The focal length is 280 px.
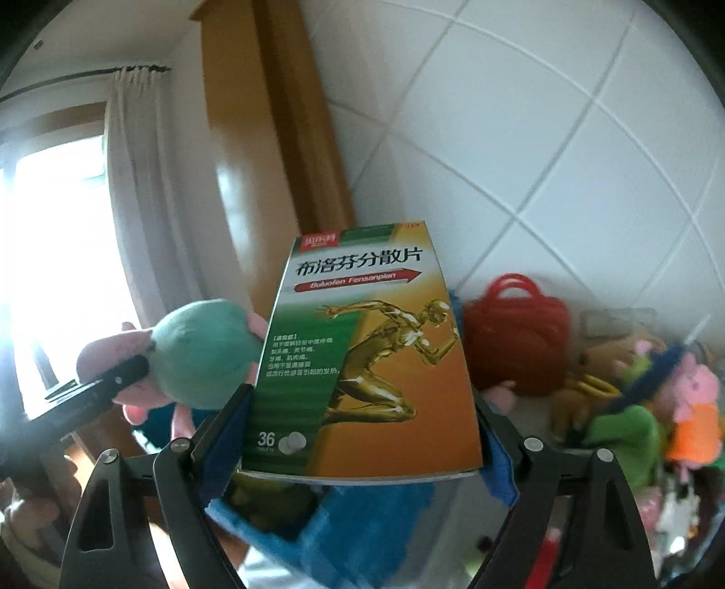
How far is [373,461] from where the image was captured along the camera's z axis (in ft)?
0.26

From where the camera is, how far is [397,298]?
12.2cm

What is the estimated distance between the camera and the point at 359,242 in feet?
0.51

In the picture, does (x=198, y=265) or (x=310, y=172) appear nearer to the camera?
(x=310, y=172)

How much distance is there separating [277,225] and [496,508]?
845 millimetres

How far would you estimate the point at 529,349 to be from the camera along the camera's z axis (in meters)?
0.54

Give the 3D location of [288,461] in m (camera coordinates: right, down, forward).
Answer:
(-0.023, 0.051, 0.081)

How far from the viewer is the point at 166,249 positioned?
43.87 inches

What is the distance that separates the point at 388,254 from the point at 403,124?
0.67 m

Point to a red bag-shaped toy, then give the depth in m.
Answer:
[521,335], 0.543 m

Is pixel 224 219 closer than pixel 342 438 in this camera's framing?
No

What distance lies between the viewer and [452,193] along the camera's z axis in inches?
25.26

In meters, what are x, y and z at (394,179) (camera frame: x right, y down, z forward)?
(0.101, -0.352, 0.696)

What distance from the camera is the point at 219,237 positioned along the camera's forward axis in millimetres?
1149

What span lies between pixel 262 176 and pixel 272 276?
30.7 cm

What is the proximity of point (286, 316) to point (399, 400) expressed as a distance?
0.07m

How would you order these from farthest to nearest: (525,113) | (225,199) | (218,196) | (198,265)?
1. (198,265)
2. (218,196)
3. (225,199)
4. (525,113)

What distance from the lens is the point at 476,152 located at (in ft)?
1.87
